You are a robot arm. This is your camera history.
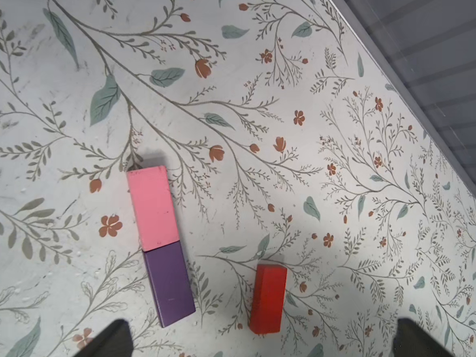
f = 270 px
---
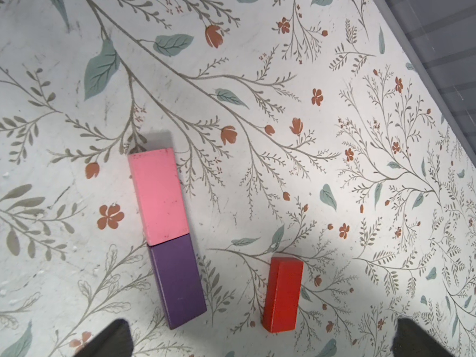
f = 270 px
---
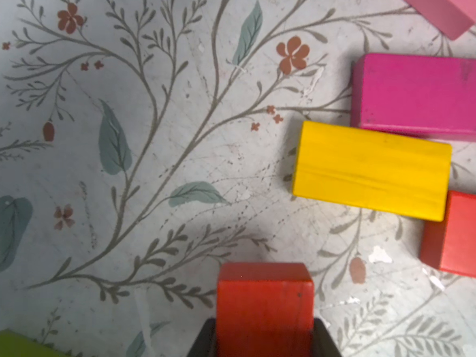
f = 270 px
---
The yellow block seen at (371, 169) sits 11 cm from the camera.
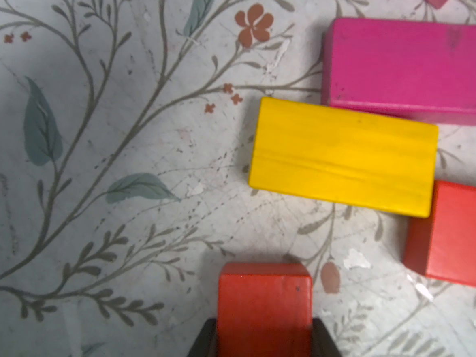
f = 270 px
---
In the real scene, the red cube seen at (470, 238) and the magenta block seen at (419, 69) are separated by 5 cm, point to point.
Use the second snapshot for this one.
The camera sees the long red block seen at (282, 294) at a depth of 25 cm.
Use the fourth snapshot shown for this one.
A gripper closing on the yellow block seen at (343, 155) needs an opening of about 3 cm.
